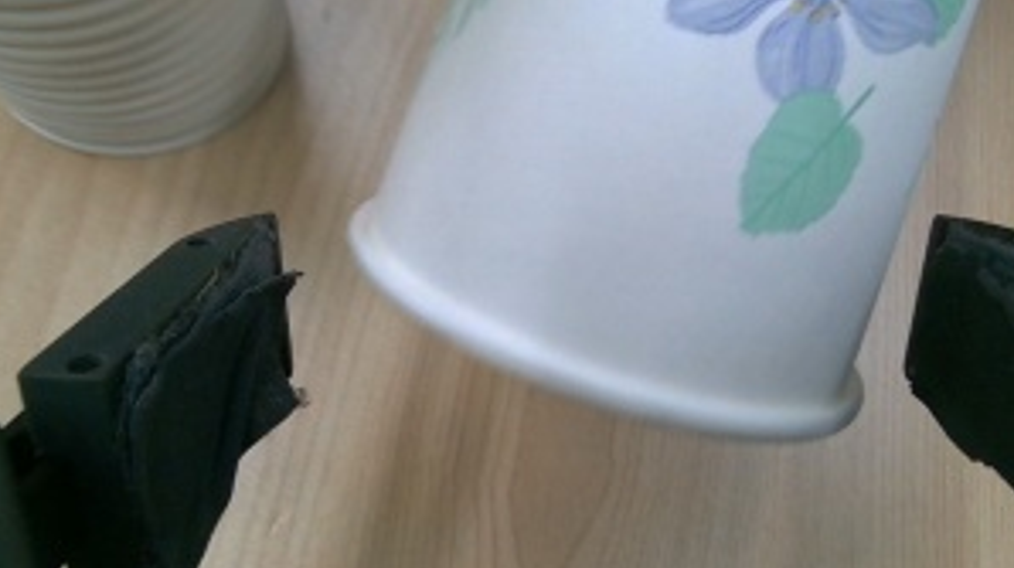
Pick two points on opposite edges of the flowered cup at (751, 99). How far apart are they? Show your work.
Physical size ≈ 5.3 cm
Edge pixels: (449, 6), (924, 153)
Size in the image = √((924 − 449)² + (153 − 6)²) = 497 px
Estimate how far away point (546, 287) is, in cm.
7.4
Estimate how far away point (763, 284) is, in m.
0.07
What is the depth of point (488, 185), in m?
0.07
